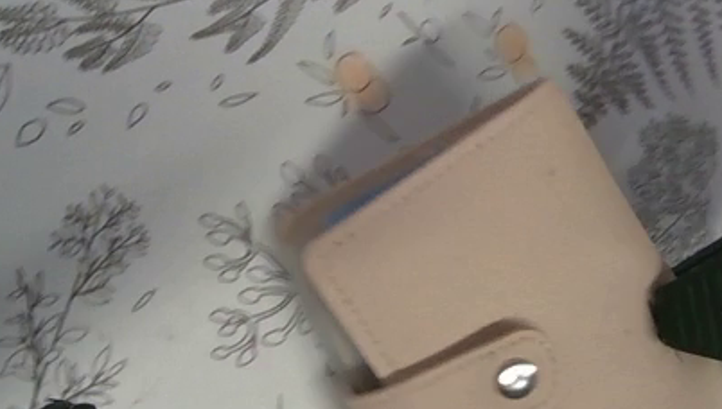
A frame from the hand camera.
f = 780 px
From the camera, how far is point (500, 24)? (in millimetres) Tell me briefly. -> The distance from the camera to point (500, 24) is 227 mm.
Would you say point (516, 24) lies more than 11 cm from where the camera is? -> yes
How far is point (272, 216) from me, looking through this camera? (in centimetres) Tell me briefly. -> From the viewpoint of this photo, point (272, 216) is 18.2 cm away.
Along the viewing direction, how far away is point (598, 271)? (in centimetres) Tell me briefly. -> Point (598, 271) appears at a camera distance of 18.1 cm.
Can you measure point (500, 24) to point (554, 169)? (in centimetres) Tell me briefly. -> Point (554, 169) lies at a distance from point (500, 24) of about 6.8 cm.
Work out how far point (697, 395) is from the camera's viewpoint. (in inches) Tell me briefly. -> Relative to the camera, point (697, 395) sits at a depth of 7.5 in.
